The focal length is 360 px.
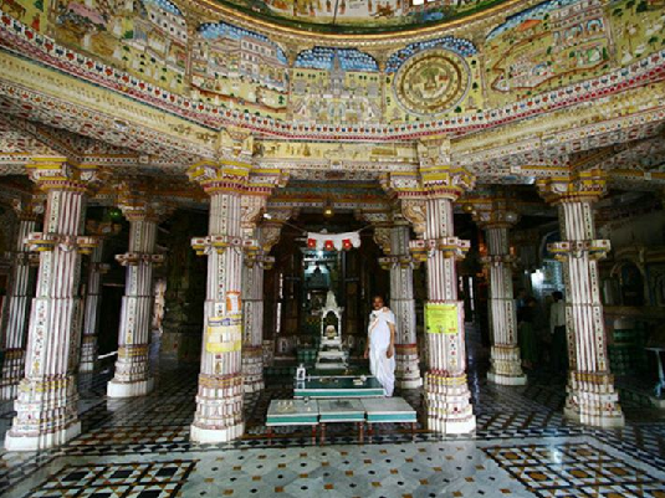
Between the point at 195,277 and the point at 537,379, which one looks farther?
the point at 195,277

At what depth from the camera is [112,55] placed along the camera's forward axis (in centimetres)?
506

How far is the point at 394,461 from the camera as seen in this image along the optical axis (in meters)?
5.10

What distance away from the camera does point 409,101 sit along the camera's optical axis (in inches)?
264

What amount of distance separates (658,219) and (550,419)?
6.14 metres

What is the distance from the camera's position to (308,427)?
21.1 feet

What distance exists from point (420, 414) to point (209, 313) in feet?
14.6

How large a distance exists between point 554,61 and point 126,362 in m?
10.5

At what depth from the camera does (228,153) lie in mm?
6137

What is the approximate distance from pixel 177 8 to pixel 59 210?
3.96 meters

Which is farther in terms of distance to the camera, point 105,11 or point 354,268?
point 354,268

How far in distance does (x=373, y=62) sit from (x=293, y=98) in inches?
67.1

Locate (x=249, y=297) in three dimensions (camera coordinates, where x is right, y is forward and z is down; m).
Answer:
(-2.13, 9.24, 1.25)

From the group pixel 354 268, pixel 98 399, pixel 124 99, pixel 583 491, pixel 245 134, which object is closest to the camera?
pixel 583 491

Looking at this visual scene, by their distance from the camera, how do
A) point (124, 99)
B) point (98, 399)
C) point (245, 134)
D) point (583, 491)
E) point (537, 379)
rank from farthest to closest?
1. point (537, 379)
2. point (98, 399)
3. point (245, 134)
4. point (124, 99)
5. point (583, 491)

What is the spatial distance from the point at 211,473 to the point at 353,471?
6.21ft

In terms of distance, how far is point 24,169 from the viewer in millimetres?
6884

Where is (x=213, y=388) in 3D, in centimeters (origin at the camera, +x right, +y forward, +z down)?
(-195, 590, 228)

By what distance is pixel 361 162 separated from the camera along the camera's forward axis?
6603 millimetres

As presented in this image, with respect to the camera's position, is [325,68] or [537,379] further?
[537,379]

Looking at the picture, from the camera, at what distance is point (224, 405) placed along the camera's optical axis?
5.90 m

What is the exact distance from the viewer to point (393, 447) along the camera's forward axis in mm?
5562

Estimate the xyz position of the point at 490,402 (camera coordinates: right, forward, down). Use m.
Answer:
(3.45, 7.77, 3.36)
